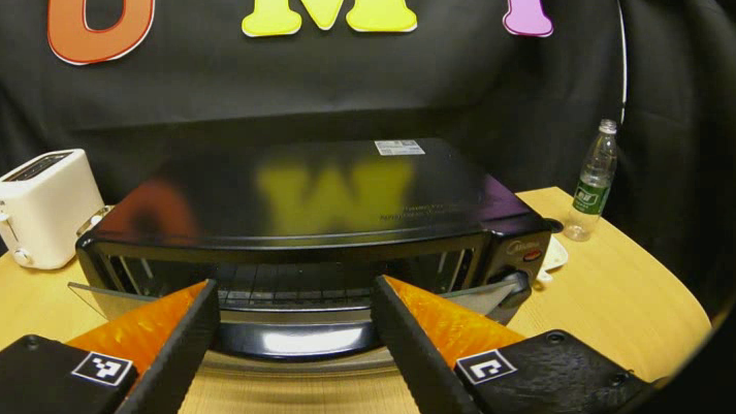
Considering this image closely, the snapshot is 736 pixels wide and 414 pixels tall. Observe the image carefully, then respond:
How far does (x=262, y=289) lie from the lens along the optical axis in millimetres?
313

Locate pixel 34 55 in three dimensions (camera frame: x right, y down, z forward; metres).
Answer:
(-0.647, -0.312, 0.324)

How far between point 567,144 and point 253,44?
0.759 metres

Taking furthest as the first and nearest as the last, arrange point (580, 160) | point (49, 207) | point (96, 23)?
1. point (580, 160)
2. point (96, 23)
3. point (49, 207)

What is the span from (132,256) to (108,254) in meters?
0.020

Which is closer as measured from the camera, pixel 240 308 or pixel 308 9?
pixel 240 308

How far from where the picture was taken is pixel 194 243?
17.1 centimetres

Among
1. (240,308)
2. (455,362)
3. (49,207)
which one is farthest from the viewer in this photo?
(49,207)

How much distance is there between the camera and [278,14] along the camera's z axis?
448mm

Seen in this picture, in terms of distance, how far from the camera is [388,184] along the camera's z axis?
24.8cm

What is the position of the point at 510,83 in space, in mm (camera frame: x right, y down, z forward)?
(314, -274, 607)

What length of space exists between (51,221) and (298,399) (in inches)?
15.96

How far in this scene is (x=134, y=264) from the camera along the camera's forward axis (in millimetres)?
197

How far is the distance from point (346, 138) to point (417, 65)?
7.96 inches

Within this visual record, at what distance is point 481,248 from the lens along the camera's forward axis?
20.0cm

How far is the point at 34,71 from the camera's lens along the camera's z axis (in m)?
0.340

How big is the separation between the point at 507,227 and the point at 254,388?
26.0 centimetres

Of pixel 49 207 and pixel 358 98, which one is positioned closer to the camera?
pixel 49 207

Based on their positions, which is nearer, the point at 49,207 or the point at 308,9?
the point at 49,207

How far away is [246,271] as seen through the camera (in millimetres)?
330

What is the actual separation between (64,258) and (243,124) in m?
0.391

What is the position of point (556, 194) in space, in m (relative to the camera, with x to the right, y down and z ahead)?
(0.392, -0.010, 0.603)

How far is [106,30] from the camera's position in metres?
0.366
